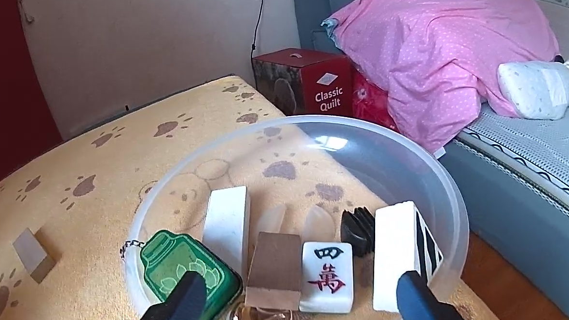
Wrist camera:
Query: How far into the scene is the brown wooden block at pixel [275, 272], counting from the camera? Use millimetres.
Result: About 152 millimetres
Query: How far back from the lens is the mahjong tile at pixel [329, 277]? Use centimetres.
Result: About 15.7 centimetres
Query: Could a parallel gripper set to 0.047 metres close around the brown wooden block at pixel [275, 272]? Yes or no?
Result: Yes
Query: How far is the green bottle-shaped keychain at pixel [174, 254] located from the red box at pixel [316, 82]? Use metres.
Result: About 1.267 metres
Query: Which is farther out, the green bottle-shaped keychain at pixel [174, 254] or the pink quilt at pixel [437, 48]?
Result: The pink quilt
